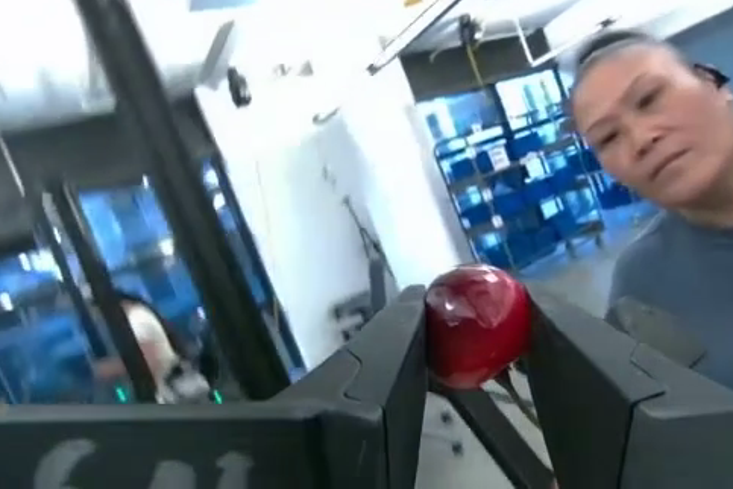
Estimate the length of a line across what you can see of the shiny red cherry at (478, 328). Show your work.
Real span ≈ 2.4 cm
Edges: (478, 265), (478, 386)
Span in the image = 386 - 265 = 121 px
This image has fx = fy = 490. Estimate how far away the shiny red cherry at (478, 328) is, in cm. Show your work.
Distance from the camera = focal length · real span / span in the image = 490 · 2.4 / 121 = 9.7 cm
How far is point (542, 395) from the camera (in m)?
0.090
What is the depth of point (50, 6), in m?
2.499
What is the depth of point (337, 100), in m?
4.421
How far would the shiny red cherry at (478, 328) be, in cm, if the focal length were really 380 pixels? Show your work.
Distance from the camera = focal length · real span / span in the image = 380 · 2.4 / 121 = 7.5 cm
